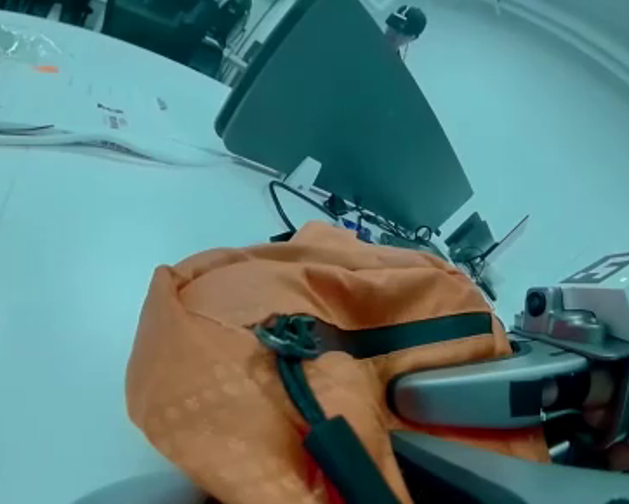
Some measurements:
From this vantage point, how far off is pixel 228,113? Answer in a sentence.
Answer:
Pixel 228,113 sits 33.1 centimetres from the camera.
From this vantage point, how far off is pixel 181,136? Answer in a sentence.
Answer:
Pixel 181,136 sits 33.3 centimetres from the camera.
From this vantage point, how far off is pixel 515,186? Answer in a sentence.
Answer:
Pixel 515,186 sits 179.8 centimetres from the camera.
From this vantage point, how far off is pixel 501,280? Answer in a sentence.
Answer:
Pixel 501,280 sits 174.9 centimetres from the camera.
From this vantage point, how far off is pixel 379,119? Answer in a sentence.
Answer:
Pixel 379,119 sits 41.1 centimetres from the camera.
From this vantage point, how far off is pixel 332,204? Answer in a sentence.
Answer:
Pixel 332,204 sits 46.9 centimetres from the camera.
